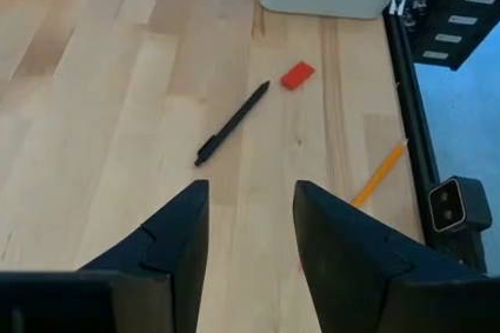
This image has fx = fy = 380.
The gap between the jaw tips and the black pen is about 0.32 meters.
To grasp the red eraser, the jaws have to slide right.
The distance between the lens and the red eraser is 0.48 meters.
